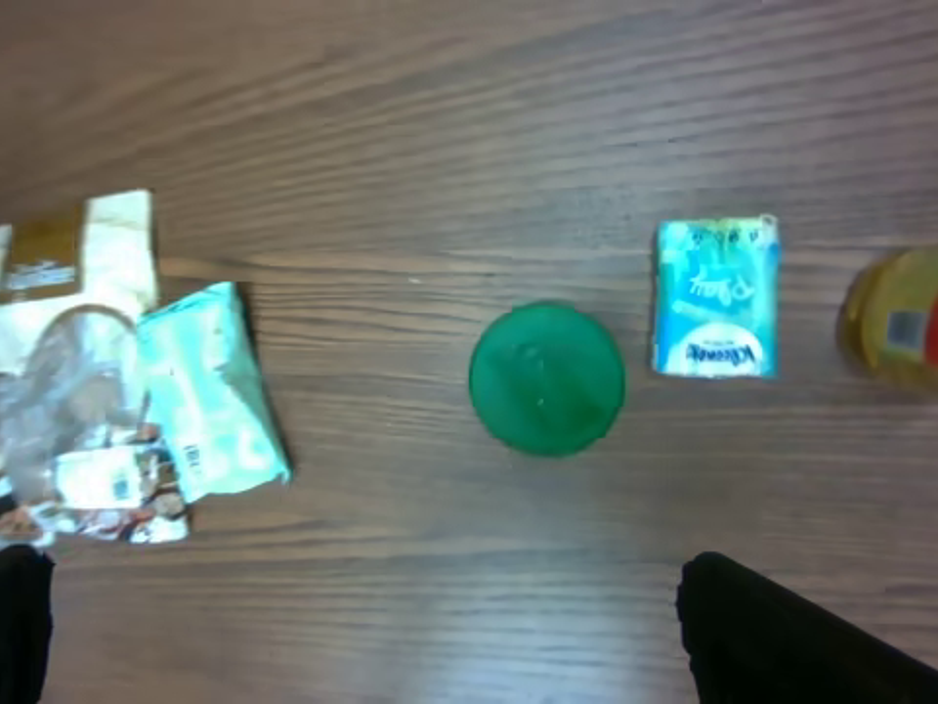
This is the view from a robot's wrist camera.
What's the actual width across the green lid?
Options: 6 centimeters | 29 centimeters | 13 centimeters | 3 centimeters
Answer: 6 centimeters
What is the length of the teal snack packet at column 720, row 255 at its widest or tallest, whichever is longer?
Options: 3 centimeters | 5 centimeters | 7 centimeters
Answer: 7 centimeters
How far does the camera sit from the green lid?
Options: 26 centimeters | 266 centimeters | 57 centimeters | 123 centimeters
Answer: 26 centimeters
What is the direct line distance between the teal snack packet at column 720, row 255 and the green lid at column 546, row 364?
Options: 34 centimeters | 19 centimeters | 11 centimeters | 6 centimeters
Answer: 11 centimeters
